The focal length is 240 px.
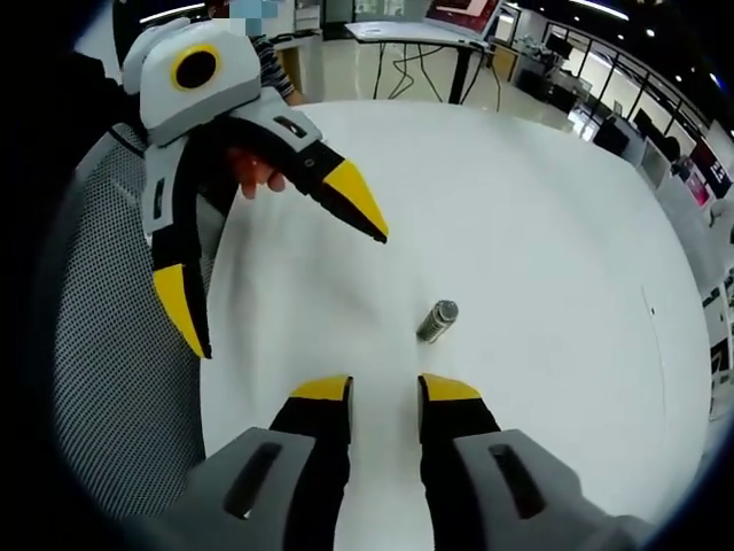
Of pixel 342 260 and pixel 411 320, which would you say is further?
pixel 342 260

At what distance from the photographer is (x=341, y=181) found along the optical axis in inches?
4.98

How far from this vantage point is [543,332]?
18.4 centimetres

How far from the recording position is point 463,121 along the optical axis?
0.37 metres

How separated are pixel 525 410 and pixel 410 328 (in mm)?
126

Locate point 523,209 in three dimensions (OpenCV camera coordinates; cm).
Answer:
(18.6, -7.8, 26.2)

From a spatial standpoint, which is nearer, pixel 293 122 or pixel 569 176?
pixel 293 122

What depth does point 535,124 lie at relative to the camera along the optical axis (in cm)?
42.7

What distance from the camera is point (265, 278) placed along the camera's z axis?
0.20m

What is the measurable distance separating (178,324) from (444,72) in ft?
11.03

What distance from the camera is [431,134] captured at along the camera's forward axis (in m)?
0.33

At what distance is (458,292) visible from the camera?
0.20 meters

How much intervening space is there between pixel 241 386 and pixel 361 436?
10.0 centimetres

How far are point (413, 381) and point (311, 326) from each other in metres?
0.09

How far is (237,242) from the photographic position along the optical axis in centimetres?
22.1

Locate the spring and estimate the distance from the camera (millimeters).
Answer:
(437,321), 142 millimeters

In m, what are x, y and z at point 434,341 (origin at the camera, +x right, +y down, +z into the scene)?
(0.044, 0.054, 0.179)

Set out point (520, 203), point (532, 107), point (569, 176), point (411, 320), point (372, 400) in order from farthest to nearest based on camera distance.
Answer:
1. point (532, 107)
2. point (569, 176)
3. point (520, 203)
4. point (411, 320)
5. point (372, 400)
